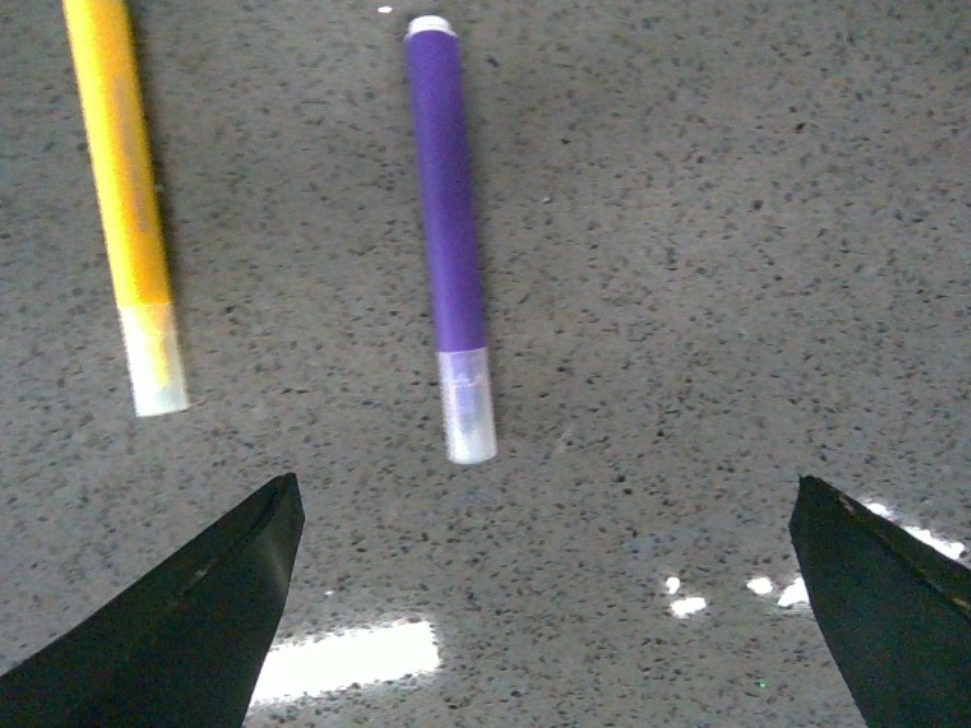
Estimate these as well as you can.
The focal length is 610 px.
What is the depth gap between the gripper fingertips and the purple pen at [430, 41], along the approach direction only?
Close to 11.7 cm.
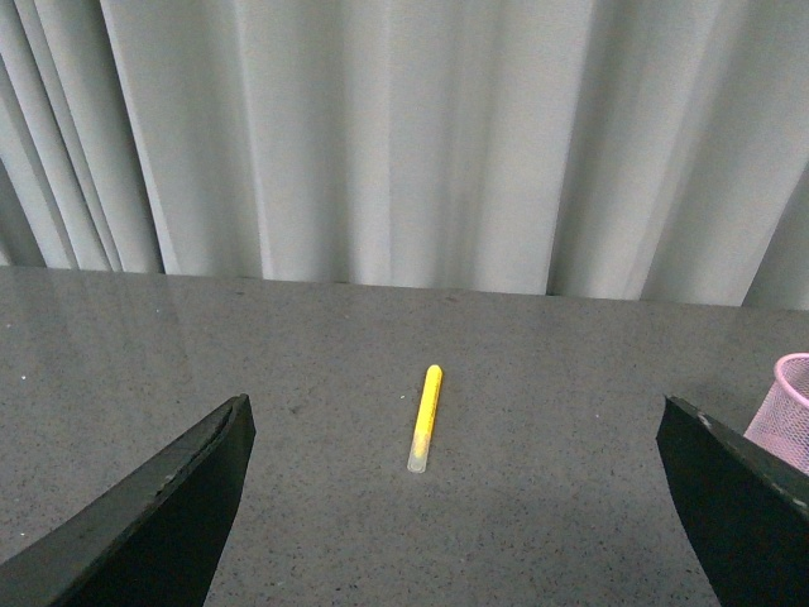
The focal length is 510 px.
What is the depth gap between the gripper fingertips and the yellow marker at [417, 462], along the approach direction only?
Close to 22.7 cm.
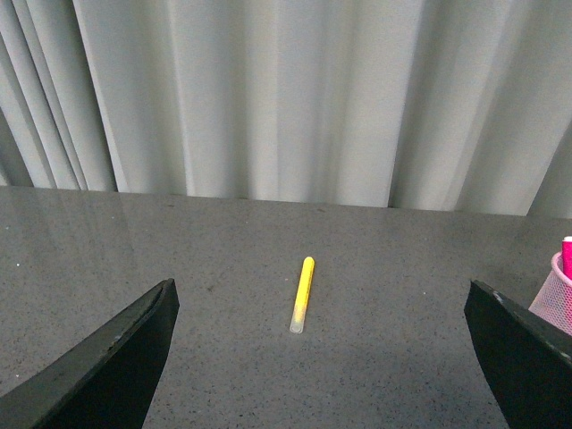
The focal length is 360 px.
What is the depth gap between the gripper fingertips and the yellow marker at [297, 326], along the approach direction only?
Close to 22.6 cm.
